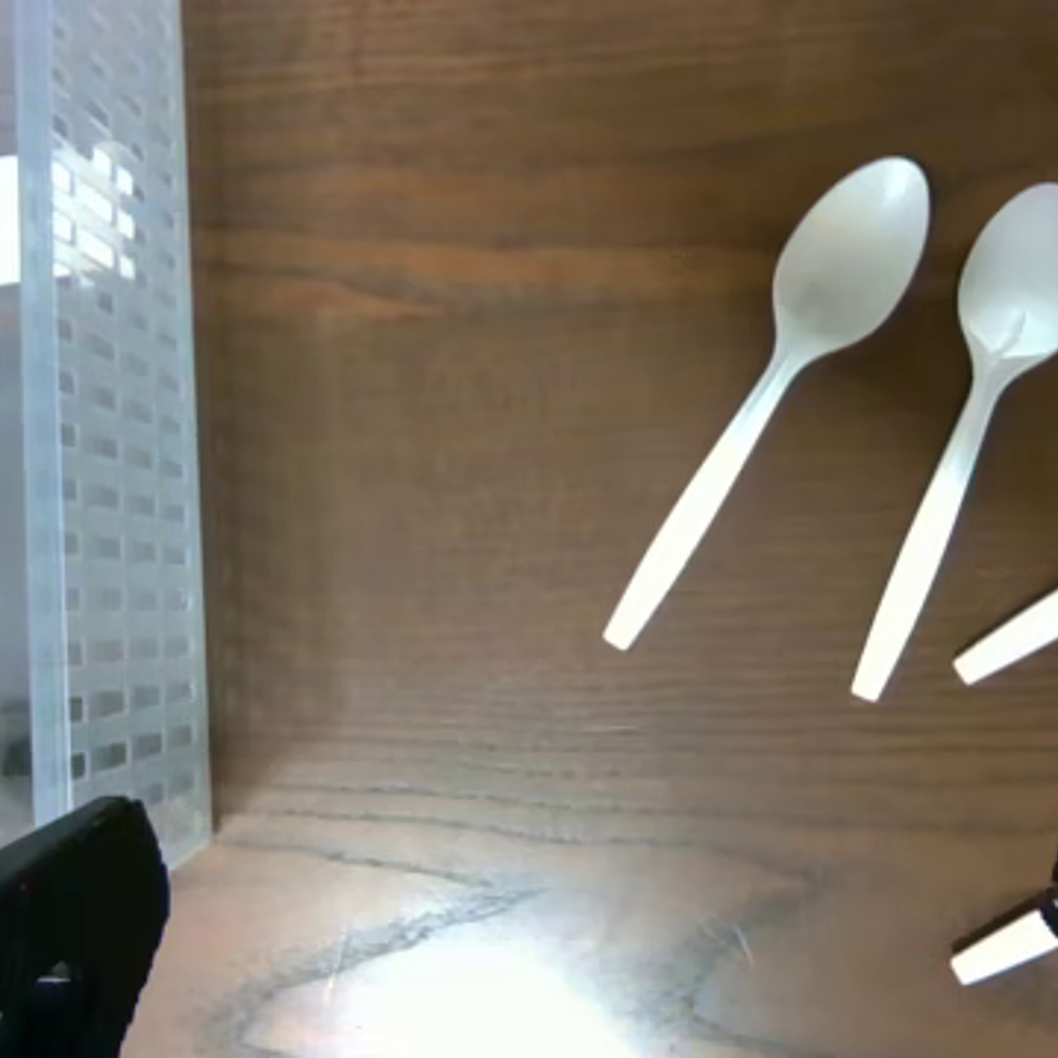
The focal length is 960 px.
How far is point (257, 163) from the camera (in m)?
0.318
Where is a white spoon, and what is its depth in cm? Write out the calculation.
Location: (850, 254)
Edge pixels: (606, 626), (912, 166)
Size in the image = √((912 - 606)² + (626 - 166)²) = 552 px
Actual size ≈ 16.5 cm
Depth = focal length · actual size / size in the image = 960 · 16.5 / 552 = 28.7 cm
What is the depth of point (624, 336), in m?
0.301
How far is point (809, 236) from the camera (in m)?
0.287
